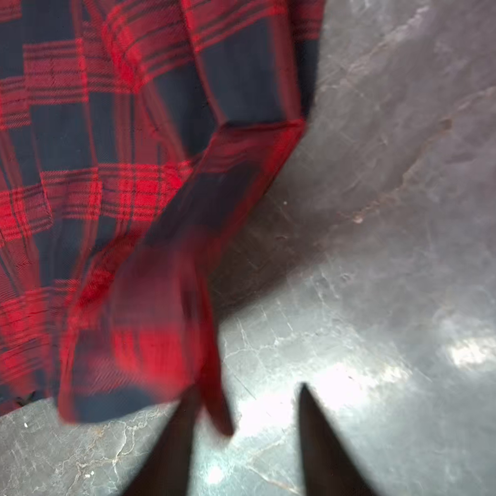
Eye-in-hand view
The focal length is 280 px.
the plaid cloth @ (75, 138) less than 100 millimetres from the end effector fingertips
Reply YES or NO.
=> NO.
